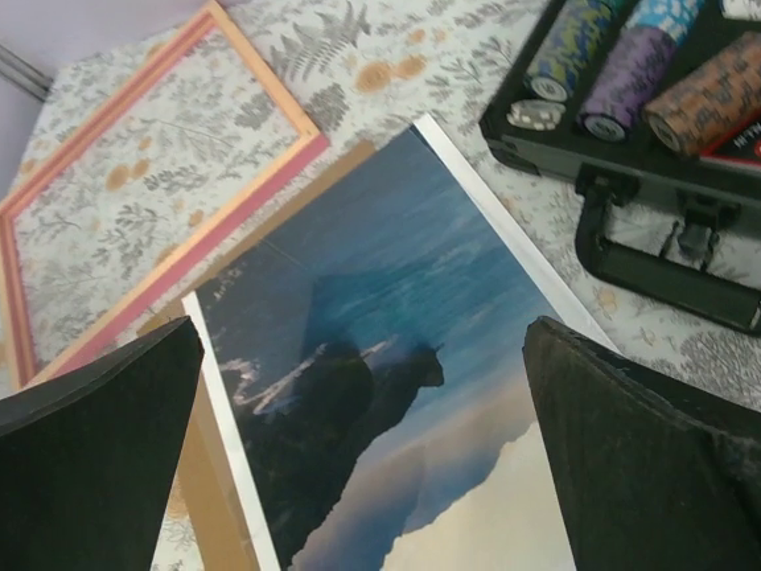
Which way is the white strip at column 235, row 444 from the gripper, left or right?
left
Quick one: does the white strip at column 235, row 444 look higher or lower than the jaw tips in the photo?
lower
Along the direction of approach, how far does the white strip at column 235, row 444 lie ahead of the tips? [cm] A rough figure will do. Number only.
10
